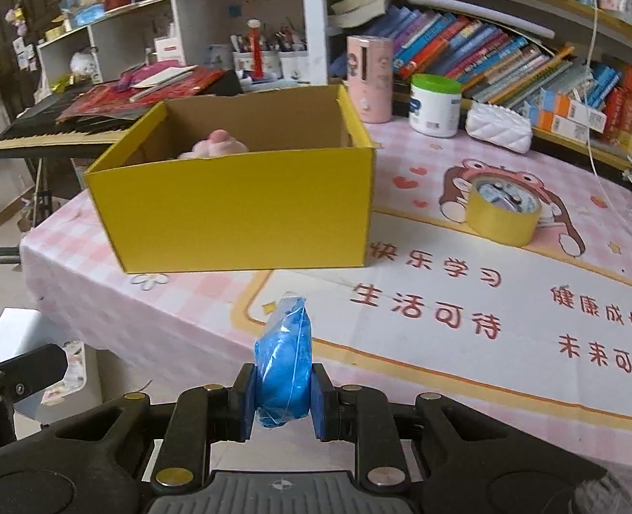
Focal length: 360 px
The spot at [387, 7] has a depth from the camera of 0.616 m.
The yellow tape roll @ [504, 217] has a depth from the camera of 0.349 m.
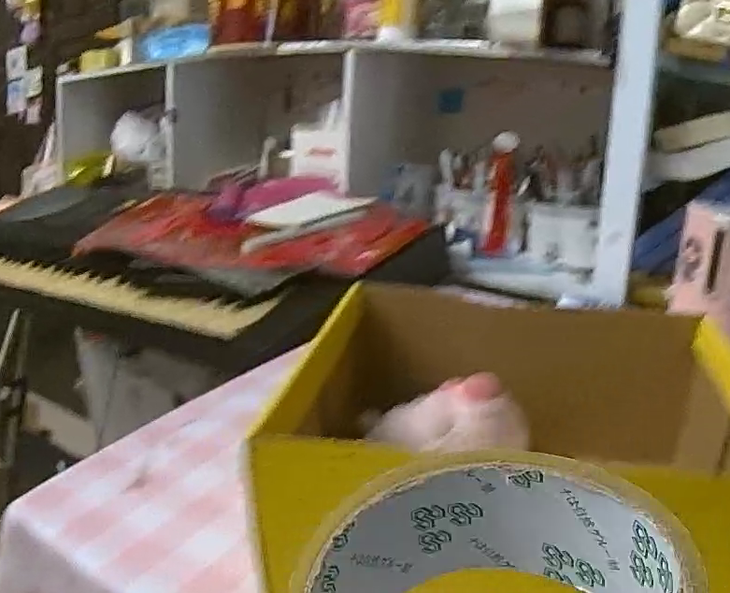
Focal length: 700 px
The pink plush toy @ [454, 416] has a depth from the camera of 0.393 m.
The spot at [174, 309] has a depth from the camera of 0.761 m.
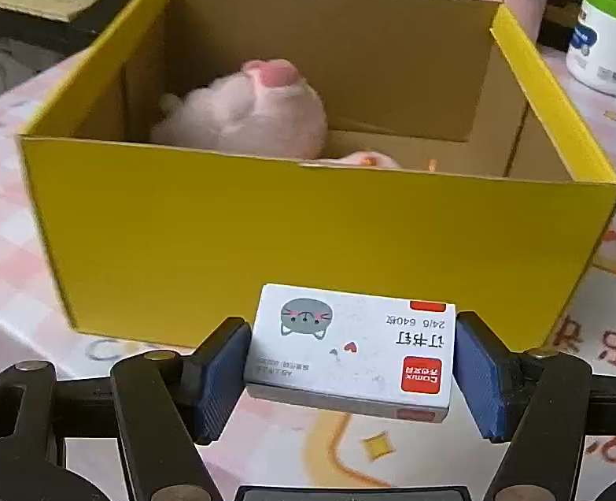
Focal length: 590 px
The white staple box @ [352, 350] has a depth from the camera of 0.147 m.
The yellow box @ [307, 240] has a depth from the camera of 0.231 m.
